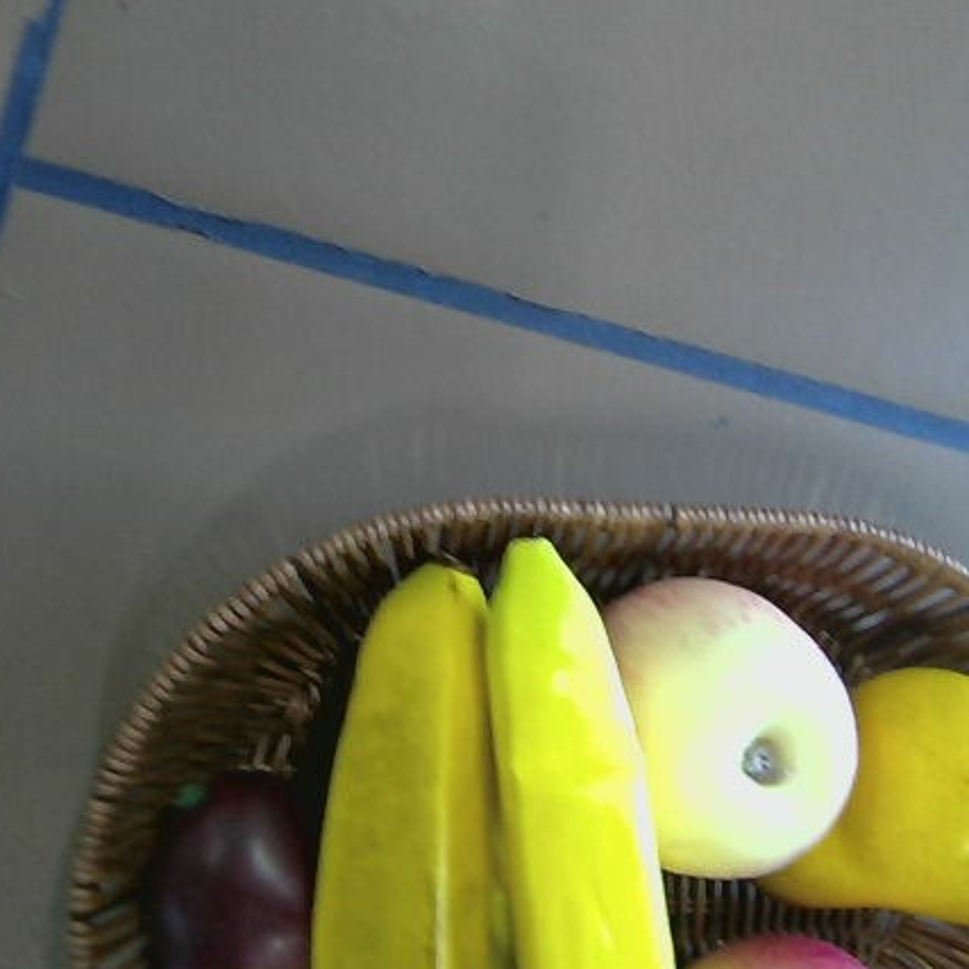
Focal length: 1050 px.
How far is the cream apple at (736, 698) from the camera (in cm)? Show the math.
True span ≈ 7.7 cm
Edges: (708, 580), (777, 867)
Span in pixels = √((777 - 708)² + (867 - 580)²) = 295 px
Depth = focal length × true span / span in pixels = 1050 × 7.7 / 295 = 27.4 cm
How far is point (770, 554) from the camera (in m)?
0.32
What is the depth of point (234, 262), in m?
0.33
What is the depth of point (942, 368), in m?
0.36
